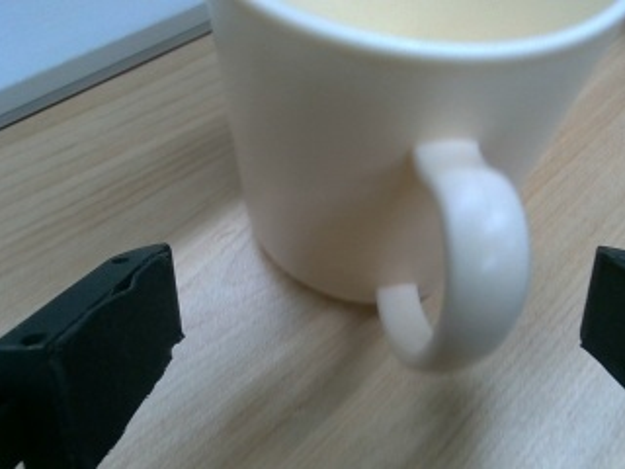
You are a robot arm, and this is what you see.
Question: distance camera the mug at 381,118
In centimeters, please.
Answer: About 6.6 cm.

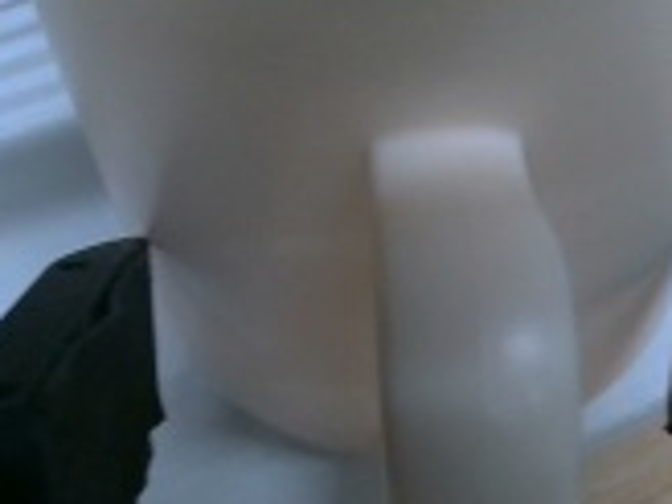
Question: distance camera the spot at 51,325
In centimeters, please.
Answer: About 7.8 cm.

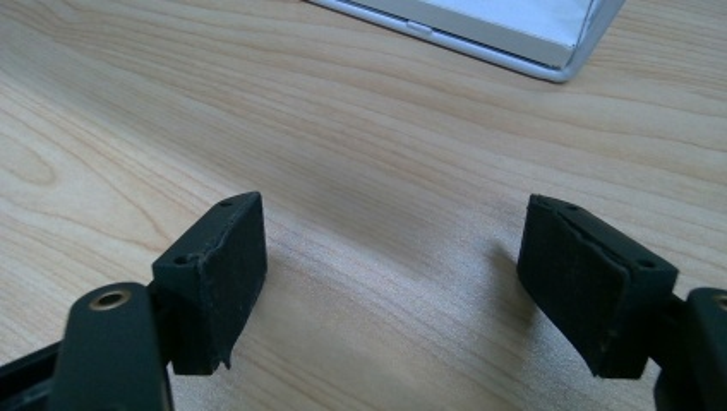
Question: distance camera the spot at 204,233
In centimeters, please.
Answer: About 7.2 cm.

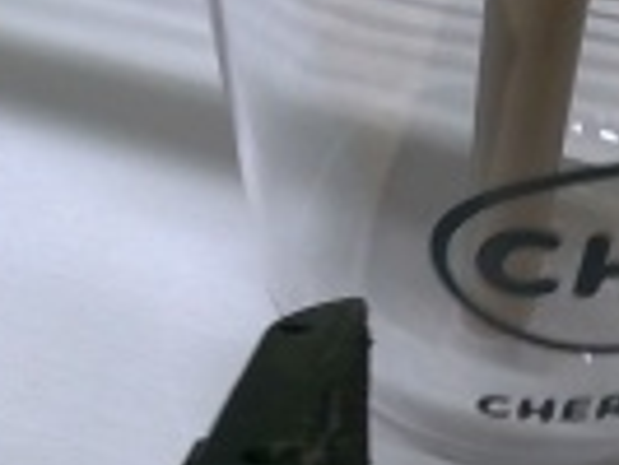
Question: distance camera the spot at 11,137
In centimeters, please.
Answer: About 17.9 cm.

